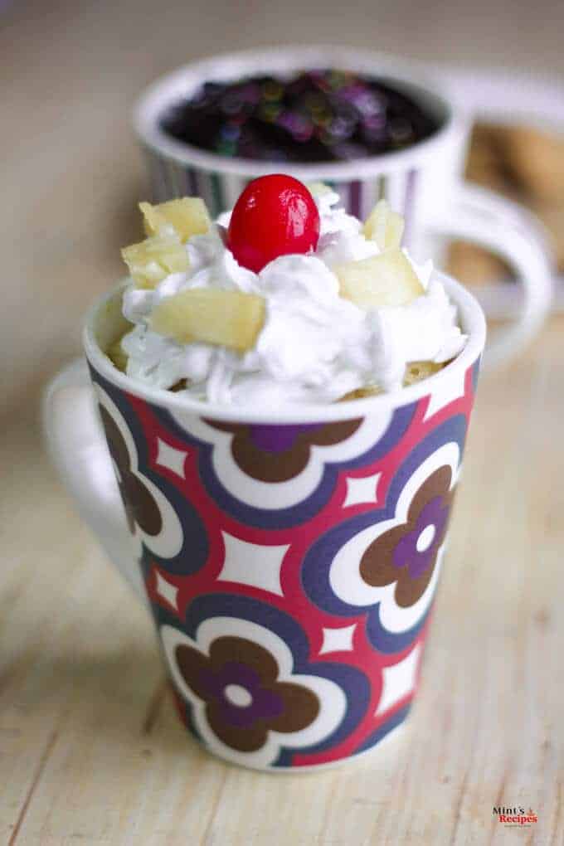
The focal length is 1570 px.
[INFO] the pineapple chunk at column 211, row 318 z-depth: 33 cm
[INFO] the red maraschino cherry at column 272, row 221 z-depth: 35 cm
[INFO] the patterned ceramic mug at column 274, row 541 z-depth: 34 cm
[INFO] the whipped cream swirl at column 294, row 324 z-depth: 33 cm
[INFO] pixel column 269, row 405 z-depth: 33 cm
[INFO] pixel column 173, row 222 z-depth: 37 cm
